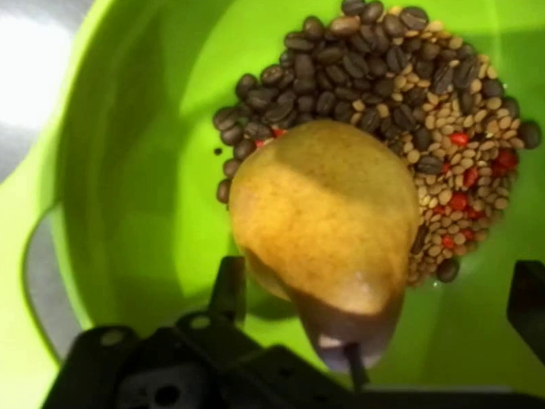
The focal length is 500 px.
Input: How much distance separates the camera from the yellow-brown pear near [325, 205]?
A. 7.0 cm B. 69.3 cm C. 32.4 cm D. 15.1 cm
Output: D. 15.1 cm
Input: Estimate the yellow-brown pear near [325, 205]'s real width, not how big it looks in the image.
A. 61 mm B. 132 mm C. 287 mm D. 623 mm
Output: A. 61 mm
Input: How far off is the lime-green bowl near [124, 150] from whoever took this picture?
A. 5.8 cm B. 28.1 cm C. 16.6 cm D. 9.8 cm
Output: C. 16.6 cm
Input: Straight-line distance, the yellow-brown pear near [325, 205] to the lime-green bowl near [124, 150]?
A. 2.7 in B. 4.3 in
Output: A. 2.7 in
